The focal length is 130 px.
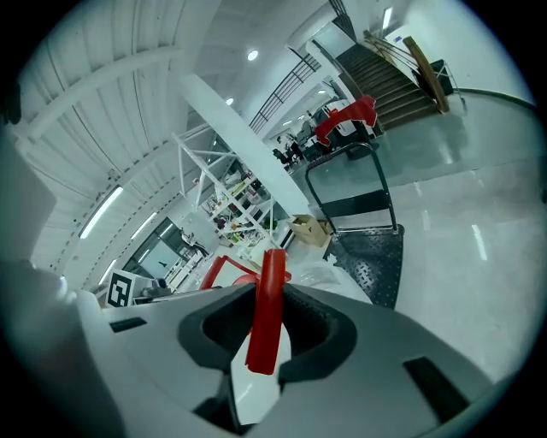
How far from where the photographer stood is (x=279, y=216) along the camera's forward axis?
2.333 meters

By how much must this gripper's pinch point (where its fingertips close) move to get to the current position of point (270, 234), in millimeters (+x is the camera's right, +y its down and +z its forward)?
(-9, 100, 1448)

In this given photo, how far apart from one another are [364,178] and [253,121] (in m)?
8.202

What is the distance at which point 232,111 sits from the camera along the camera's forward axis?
1.177 m

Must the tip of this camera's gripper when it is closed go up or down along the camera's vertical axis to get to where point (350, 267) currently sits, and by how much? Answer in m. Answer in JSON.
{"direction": "down", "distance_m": 0.263}

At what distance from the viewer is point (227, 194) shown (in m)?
1.336

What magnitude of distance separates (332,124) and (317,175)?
1159mm

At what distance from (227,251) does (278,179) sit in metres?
2.998

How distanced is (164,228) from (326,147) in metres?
6.728

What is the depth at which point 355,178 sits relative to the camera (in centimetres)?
146.9

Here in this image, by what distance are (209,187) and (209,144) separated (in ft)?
2.360

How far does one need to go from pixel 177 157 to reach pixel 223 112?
235.7 cm

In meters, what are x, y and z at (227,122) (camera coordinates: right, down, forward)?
(-0.489, -1.104, 1.191)

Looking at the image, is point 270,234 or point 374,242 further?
point 270,234

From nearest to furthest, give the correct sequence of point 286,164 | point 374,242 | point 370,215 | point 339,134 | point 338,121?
1. point 374,242
2. point 370,215
3. point 338,121
4. point 339,134
5. point 286,164

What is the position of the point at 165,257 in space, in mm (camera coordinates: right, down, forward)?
(-4760, 1597, 4736)

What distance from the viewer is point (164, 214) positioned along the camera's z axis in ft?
15.171

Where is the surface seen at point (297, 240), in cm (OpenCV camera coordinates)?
(34.9, 25.9, 176.9)

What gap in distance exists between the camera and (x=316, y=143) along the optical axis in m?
2.736

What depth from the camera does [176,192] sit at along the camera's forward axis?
14.919 feet

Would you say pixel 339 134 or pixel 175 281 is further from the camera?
pixel 175 281

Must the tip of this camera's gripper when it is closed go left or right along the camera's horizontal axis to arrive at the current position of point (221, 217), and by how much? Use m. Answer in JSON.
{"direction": "left", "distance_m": 2.364}

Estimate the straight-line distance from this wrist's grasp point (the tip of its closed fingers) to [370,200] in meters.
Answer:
0.866

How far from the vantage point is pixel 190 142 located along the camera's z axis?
3.939 feet

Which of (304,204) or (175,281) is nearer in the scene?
(304,204)

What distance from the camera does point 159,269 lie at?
4502 mm

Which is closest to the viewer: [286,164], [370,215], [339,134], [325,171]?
[370,215]
